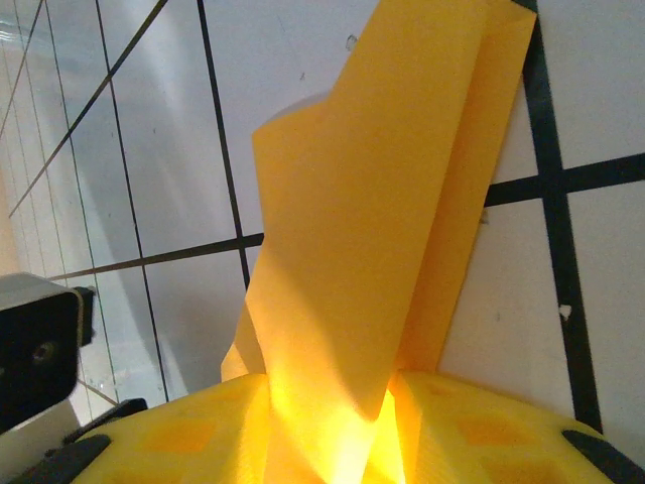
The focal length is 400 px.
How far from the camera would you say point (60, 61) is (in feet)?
0.89

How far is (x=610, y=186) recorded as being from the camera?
0.06m

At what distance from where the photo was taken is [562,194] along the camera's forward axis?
6.6 cm

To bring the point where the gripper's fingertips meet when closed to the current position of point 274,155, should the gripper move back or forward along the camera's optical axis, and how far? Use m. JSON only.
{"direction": "forward", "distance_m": 0.020}

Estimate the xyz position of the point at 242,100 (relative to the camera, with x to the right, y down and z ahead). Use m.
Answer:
(-0.026, -0.047, 0.127)

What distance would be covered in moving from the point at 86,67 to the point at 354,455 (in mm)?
257

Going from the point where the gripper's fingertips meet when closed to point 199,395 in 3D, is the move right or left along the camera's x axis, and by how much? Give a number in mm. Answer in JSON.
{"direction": "left", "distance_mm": 26}

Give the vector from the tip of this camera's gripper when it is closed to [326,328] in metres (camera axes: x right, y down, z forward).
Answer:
(-0.001, -0.014, 0.006)

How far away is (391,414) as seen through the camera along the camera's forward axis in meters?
0.10

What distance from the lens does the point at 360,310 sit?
0.302ft

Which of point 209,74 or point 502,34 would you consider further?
point 209,74

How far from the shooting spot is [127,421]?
6.9 centimetres

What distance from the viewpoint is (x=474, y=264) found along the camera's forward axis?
80 mm

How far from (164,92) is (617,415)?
7.05 inches

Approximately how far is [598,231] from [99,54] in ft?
0.82

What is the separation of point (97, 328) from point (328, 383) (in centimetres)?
26.5

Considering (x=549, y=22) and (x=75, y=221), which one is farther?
(x=75, y=221)

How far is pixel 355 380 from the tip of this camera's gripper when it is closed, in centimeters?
0.7

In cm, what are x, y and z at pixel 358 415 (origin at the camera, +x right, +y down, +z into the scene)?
(0.9, 4.1, 9.7)

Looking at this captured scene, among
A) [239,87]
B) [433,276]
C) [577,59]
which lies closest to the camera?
[577,59]

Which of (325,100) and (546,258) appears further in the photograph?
(325,100)

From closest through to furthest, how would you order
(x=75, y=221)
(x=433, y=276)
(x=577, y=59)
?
(x=577, y=59) < (x=433, y=276) < (x=75, y=221)

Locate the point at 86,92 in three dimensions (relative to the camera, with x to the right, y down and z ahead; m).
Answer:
(-0.145, -0.094, 0.242)

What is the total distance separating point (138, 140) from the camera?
193mm

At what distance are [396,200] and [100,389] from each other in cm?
33.5

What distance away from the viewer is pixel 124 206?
0.721ft

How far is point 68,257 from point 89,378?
0.11 metres
